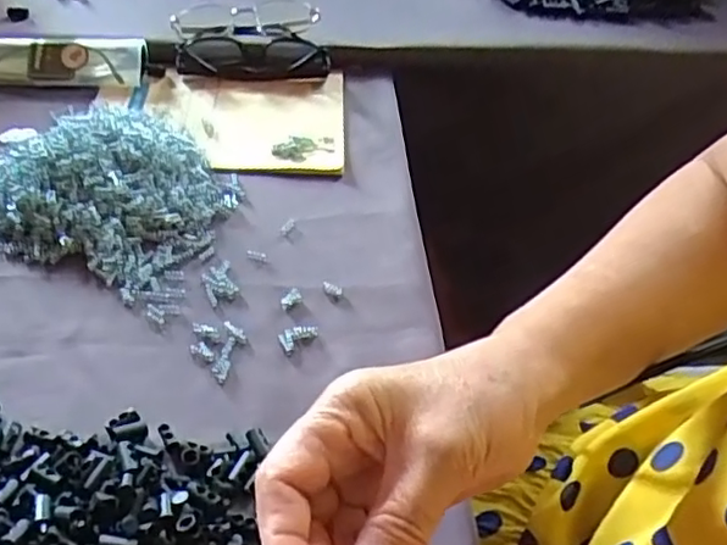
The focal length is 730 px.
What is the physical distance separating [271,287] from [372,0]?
1.600 feet

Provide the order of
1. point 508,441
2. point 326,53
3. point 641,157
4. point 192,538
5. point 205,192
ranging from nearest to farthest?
point 508,441 < point 192,538 < point 205,192 < point 326,53 < point 641,157

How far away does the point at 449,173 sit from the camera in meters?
0.732

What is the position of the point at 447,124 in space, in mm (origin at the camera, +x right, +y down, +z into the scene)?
(78, -140, 699)

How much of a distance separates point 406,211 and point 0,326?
0.935 feet

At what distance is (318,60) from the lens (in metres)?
0.636

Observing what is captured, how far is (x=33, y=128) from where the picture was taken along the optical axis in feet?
1.825

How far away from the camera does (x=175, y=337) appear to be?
43.8 cm

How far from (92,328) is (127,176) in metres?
0.122

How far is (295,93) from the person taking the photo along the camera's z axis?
0.635 metres

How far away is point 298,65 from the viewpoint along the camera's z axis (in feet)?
2.097

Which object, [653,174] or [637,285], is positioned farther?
[653,174]

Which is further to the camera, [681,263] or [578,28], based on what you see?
[578,28]

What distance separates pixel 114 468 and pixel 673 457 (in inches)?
11.88

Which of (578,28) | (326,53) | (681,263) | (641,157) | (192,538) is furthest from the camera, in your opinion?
(641,157)

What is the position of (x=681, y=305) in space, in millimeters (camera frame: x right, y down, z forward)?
(154, 16, 371)

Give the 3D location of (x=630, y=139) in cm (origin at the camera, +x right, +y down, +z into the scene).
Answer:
(27.0, -13.6, 77.0)

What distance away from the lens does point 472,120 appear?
703 millimetres

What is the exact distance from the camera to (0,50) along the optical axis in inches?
24.32

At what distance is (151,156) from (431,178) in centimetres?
30.5

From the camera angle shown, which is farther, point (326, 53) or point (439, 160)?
point (439, 160)

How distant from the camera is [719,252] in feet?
1.245

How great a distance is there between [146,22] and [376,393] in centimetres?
57.9
